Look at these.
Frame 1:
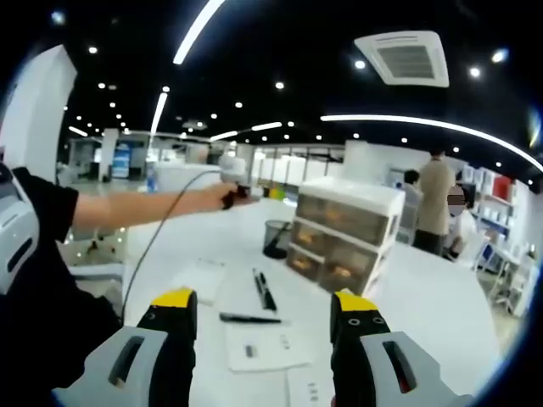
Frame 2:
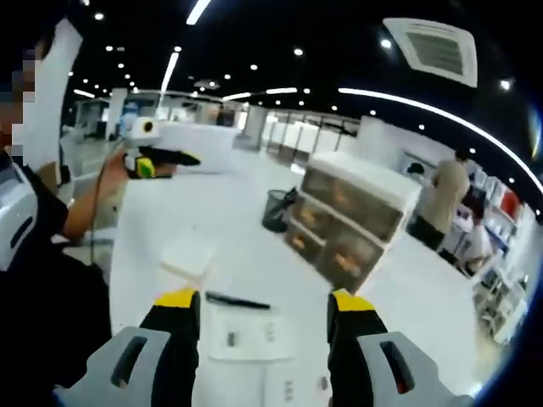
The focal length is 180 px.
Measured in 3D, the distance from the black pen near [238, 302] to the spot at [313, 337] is 0.129 m.
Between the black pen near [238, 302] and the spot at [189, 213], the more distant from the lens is the spot at [189, 213].
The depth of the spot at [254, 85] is 4.218 m.
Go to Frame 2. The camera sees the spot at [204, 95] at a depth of 4.413 m.
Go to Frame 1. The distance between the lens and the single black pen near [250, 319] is 0.257 m.
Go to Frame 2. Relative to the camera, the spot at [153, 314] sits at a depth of 0.066 m.
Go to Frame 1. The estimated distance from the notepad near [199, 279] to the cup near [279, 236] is 0.243 m.
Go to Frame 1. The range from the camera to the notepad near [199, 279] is 0.341 m.
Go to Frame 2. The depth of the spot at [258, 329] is 0.210 m.
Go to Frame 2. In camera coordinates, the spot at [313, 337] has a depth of 0.216 m.
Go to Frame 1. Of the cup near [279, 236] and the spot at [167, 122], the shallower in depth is the cup near [279, 236].
